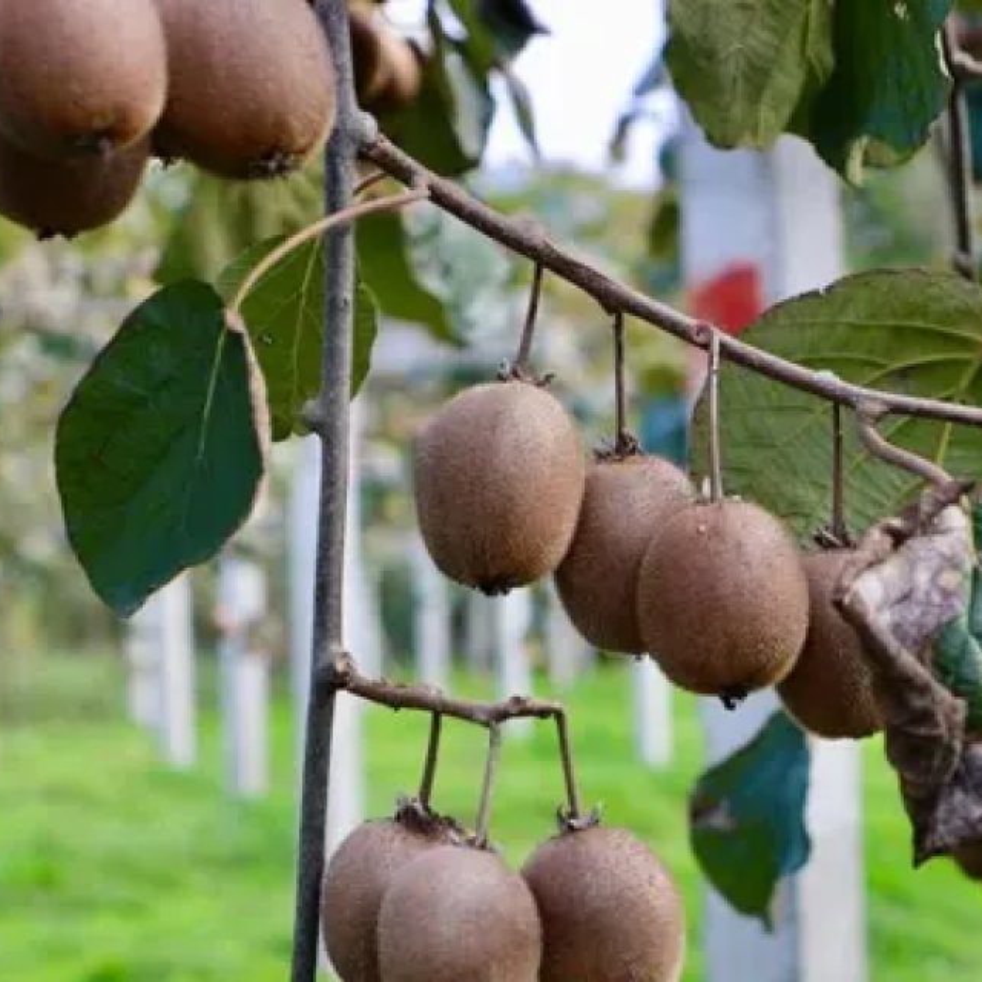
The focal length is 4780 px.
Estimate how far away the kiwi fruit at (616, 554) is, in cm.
137.5
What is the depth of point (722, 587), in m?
1.33
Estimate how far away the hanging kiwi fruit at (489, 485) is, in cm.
135.3
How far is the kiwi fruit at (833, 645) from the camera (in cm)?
135.6
